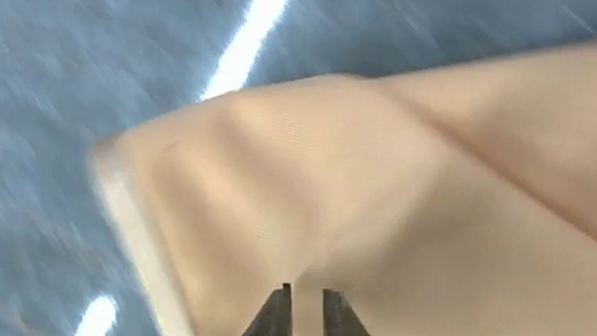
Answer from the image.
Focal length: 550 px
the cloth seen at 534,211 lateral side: Right.
